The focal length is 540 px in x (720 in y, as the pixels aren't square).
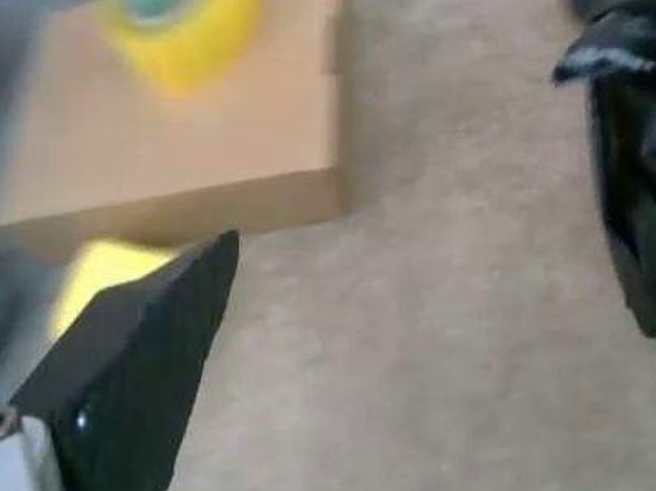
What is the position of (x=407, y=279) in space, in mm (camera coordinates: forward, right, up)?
(408, 62, -20)

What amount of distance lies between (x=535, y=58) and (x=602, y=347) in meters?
0.20

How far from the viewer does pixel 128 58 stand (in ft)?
1.64

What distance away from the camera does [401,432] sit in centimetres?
36.7

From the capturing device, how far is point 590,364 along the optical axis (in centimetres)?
34.3

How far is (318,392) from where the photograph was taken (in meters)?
0.40

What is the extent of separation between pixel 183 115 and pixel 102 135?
0.247ft

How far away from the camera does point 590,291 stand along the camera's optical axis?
14.19 inches

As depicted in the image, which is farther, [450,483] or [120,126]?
[120,126]

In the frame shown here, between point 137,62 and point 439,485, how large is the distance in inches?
13.65

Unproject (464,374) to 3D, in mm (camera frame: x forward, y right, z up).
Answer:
(368, 97, -68)

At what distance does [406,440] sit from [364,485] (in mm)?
36

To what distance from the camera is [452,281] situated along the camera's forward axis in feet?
1.30

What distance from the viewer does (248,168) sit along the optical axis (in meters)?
0.42

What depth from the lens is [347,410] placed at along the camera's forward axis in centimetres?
38.5

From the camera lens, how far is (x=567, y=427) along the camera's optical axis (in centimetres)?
33.4

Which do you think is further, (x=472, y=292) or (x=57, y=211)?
(x=57, y=211)

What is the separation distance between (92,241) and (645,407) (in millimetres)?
446

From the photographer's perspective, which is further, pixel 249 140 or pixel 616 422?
pixel 249 140

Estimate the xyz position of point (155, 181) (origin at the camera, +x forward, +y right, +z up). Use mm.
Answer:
(446, -133, 37)

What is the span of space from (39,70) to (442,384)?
1.420 ft
